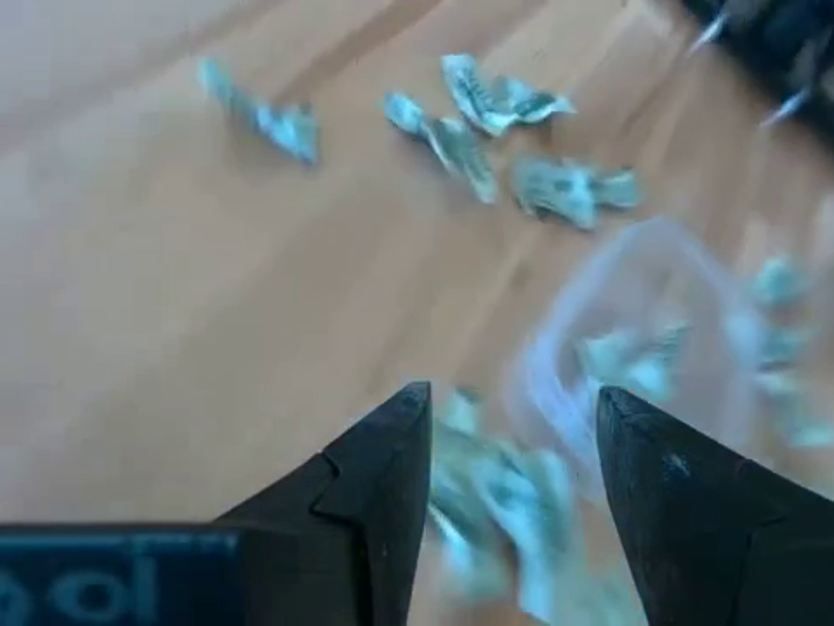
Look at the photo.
What's the remaining forward stroke to the container at (650, 284)?
=> 0.229 m
Forward distance along the approach axis, fingertips to the pale green packet at (284, 124)?
=> 0.174 m
Please state the horizontal and vertical adjustment that aligns the gripper's axis with the pale green packet at (284, 124).
=> 0.096 m left, 0.051 m up
Does the ray from the fingers go within 0.048 m of the container at (650, 284)?
=> no
